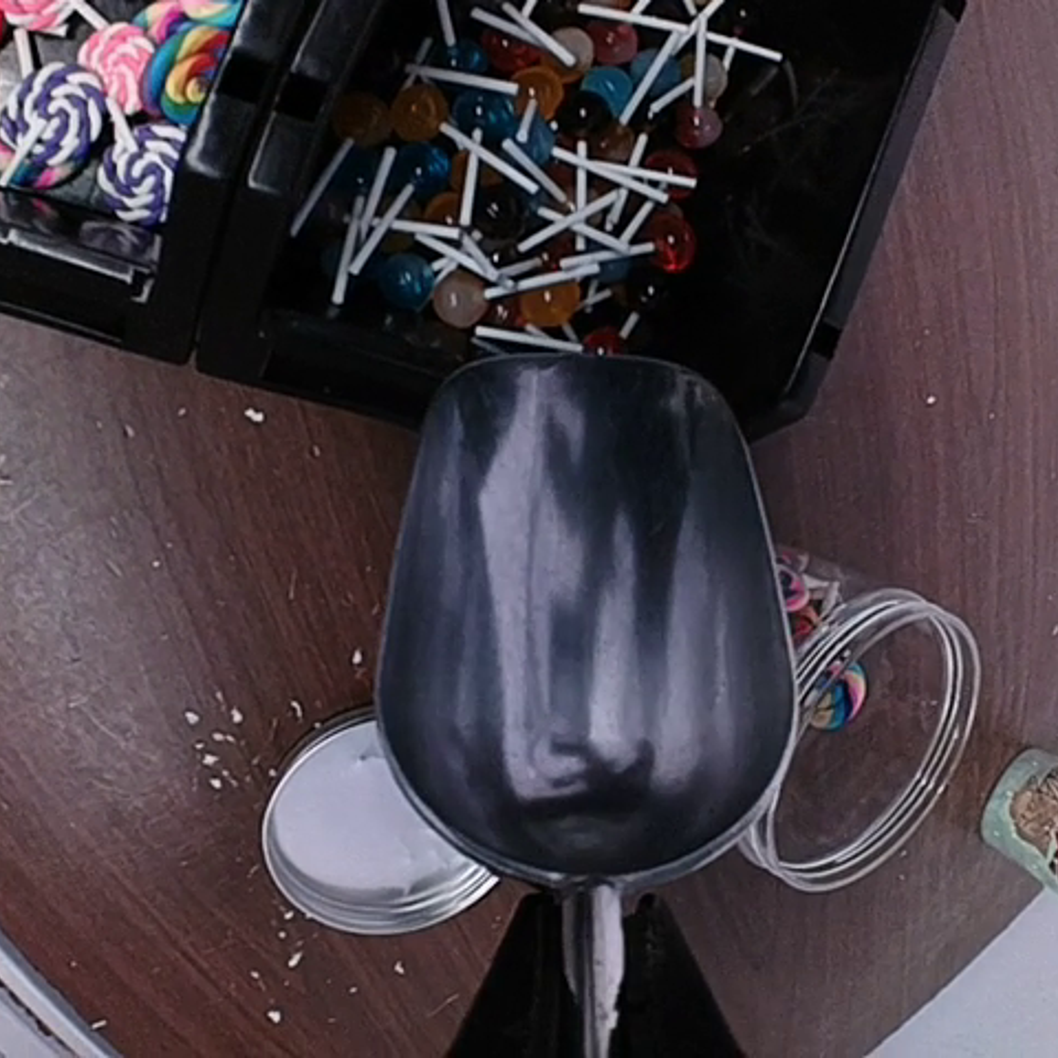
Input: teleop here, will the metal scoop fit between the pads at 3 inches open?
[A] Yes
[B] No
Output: A
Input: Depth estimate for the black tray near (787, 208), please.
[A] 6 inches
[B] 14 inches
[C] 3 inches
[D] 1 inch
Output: A
